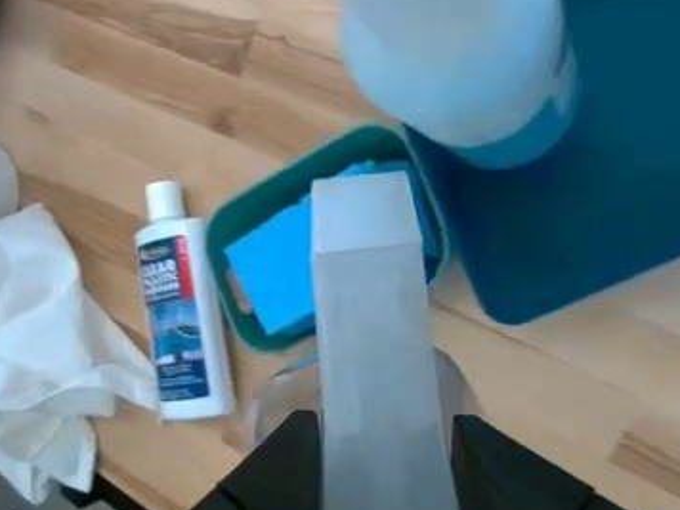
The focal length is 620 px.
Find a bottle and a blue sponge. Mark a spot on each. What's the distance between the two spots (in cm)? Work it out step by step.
Bottle: at (172, 262), depth: about 46.2 cm
Blue sponge: at (272, 253), depth: about 38.3 cm
Gap in the image plane: about 8.1 cm
Depth gap = 46.2 - 38.3 = 7.9 cm
Distance = sqrt(gap in the image plane^2 + depth gap^2) = sqrt(8.1^2 + 7.9^2) = 11.3 cm
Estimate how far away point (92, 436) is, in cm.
55.6
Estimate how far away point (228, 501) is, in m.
0.072
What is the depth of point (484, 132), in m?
0.284
